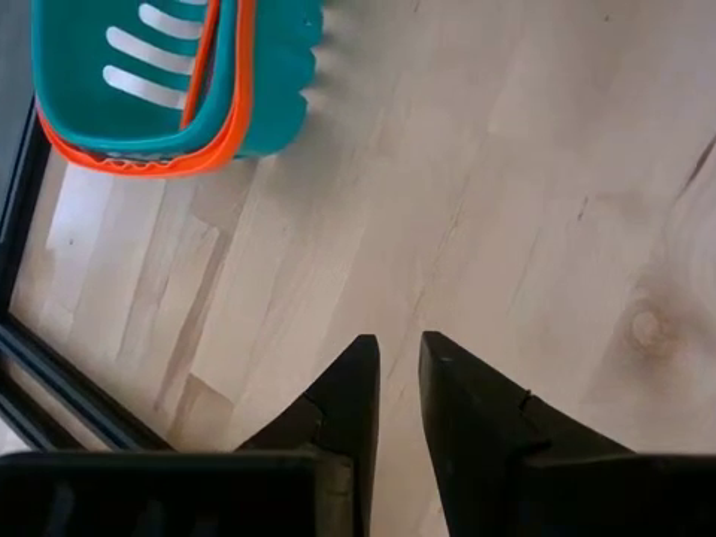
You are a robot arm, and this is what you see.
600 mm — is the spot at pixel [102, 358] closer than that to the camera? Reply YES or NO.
YES.

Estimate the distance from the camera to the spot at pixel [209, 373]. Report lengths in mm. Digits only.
341

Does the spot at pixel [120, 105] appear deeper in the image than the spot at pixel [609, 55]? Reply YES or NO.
YES.

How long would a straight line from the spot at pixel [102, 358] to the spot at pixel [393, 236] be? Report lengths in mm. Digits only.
275

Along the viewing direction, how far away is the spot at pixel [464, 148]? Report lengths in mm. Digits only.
266

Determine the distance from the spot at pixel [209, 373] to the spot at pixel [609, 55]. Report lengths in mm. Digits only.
307

